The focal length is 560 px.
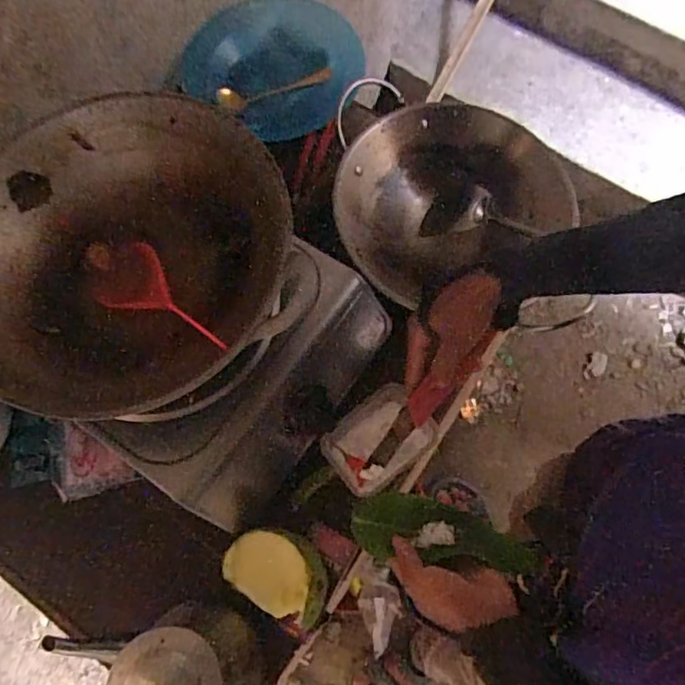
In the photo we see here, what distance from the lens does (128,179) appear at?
1.838ft

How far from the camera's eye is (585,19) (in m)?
1.324

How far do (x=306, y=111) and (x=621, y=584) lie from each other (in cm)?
61.7

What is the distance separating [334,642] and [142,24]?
3.765 feet

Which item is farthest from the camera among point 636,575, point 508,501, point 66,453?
point 508,501

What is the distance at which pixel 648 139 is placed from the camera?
1308 millimetres

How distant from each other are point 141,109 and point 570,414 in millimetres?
1219

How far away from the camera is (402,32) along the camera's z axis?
1329 mm

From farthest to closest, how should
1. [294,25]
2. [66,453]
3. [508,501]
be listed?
[508,501]
[294,25]
[66,453]

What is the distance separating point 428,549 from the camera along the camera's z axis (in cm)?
51.2

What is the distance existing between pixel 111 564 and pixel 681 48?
1515 millimetres

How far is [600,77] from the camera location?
1376mm

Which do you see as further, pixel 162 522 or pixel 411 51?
pixel 411 51

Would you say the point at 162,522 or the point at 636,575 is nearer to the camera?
the point at 636,575

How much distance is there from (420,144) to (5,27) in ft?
1.418

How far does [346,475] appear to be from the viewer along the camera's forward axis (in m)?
0.576

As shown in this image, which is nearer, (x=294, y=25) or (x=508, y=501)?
(x=294, y=25)

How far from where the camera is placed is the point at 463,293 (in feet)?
1.678

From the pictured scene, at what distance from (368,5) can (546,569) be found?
1.148 m

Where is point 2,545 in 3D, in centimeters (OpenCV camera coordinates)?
(-36.5, 21.8, 60.5)

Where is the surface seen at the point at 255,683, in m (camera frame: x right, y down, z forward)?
(-0.079, 0.310, 0.513)

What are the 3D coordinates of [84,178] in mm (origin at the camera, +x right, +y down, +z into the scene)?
(-254, -161, 555)

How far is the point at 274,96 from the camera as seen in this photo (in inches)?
28.13
